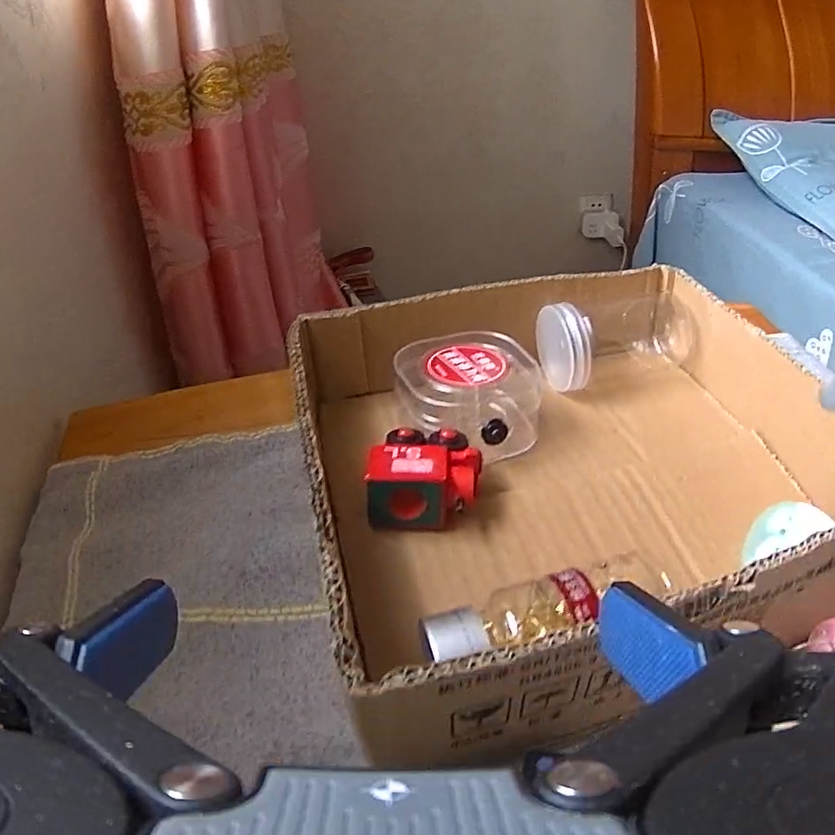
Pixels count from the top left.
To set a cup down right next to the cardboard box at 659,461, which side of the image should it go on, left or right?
right
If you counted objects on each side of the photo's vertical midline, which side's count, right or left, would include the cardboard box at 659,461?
right
